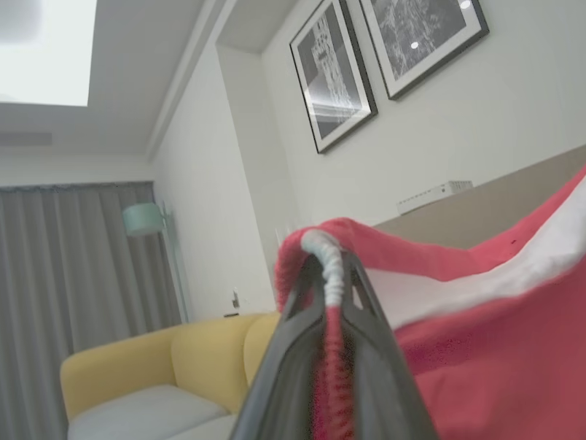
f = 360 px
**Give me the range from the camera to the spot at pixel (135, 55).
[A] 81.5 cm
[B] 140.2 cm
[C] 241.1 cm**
C

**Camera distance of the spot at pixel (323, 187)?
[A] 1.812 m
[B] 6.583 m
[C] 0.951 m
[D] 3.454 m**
A

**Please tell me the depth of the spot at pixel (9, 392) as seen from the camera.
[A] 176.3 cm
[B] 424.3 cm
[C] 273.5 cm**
C

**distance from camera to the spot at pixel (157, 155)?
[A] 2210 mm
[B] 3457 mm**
B

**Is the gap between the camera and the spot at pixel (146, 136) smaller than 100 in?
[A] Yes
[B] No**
B

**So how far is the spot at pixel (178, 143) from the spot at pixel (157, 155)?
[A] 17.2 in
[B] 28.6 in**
B

